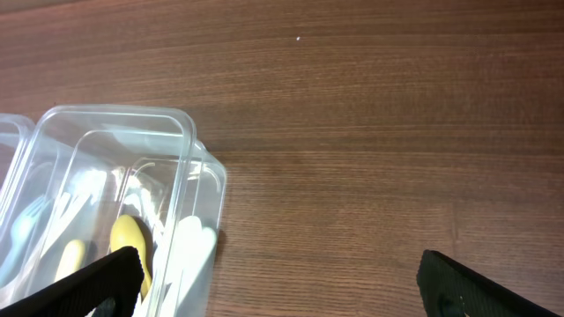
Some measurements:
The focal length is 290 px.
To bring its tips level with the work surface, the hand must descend 0.160 m.
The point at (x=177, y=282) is 0.016 m above the work surface.
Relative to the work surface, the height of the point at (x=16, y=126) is 0.098 m.
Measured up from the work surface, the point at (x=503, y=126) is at 0.000 m.
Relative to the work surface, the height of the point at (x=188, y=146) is 0.099 m.
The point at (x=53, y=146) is 0.084 m above the work surface.
